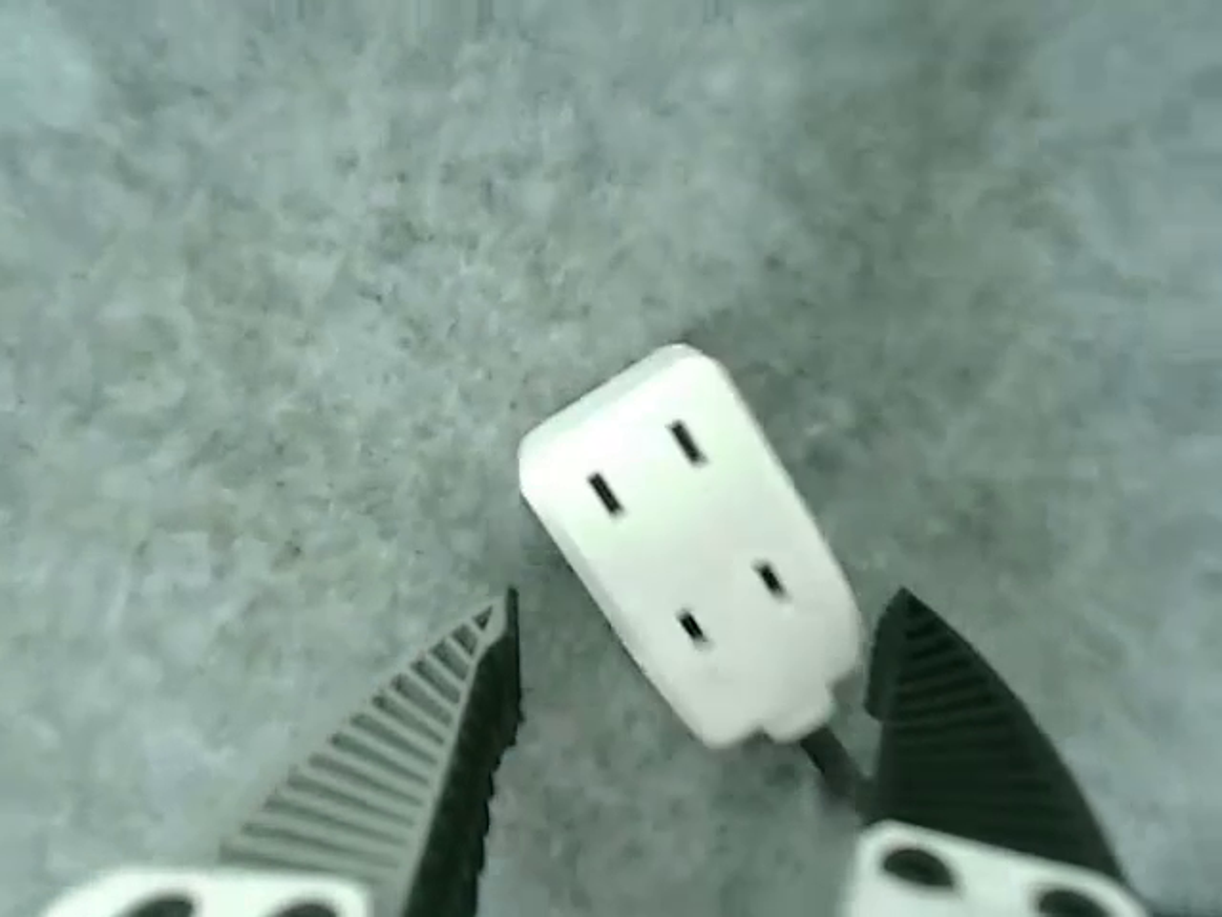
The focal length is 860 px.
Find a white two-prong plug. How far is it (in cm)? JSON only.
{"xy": [663, 495], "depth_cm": 10.9}
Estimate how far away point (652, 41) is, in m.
0.118
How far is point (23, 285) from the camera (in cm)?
10.9
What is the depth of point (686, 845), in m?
0.144
